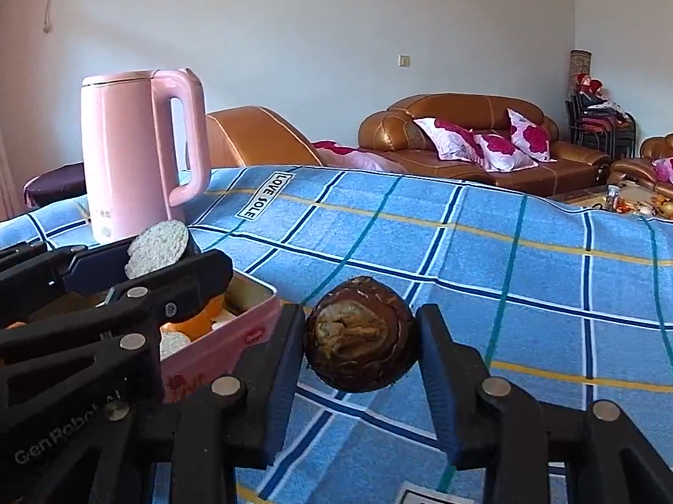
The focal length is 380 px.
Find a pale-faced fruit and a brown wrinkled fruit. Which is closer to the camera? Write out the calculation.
Pale-faced fruit: at (156, 249), depth ≈ 13.6 cm
Brown wrinkled fruit: at (362, 335), depth ≈ 10.6 cm
Comparison: 10.6 < 13.6
Answer: brown wrinkled fruit
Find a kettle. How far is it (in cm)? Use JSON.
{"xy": [138, 151], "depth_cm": 39.2}
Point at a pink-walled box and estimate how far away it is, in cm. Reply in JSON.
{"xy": [230, 335], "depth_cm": 20.8}
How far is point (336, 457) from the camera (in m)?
0.170
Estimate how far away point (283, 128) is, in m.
1.303
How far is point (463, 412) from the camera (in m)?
0.070
